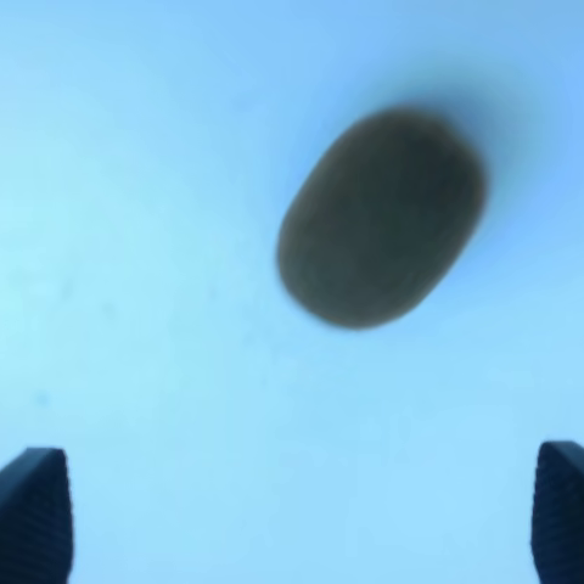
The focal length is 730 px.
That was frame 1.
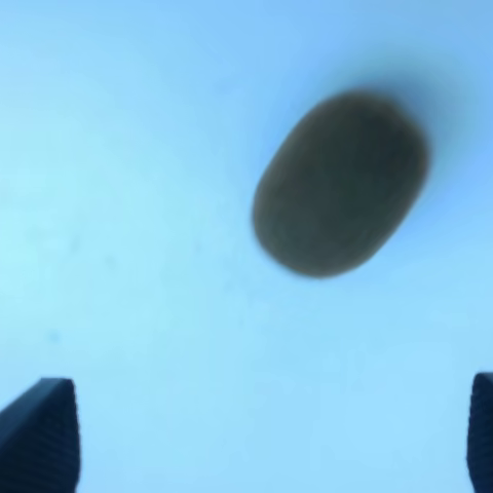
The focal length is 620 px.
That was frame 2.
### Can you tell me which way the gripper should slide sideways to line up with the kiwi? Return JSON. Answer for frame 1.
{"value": "right"}

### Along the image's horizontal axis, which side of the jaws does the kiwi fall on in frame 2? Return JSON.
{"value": "right"}

